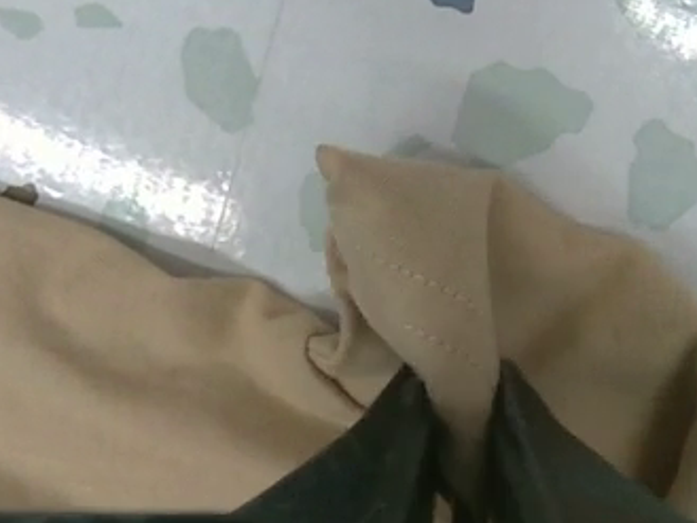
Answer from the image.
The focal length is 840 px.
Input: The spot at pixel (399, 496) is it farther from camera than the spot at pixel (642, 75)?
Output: No.
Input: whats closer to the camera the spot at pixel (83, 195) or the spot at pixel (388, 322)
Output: Closer: the spot at pixel (388, 322)
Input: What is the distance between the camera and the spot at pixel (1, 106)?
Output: Maybe 162 mm.
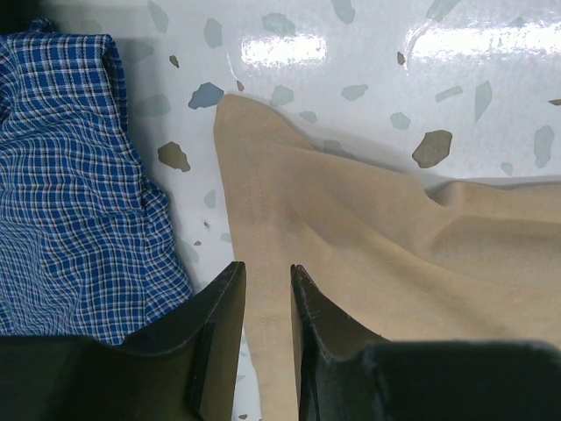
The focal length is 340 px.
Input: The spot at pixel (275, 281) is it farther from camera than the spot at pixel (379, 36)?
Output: Yes.
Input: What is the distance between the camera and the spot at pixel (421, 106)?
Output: Maybe 148 mm.
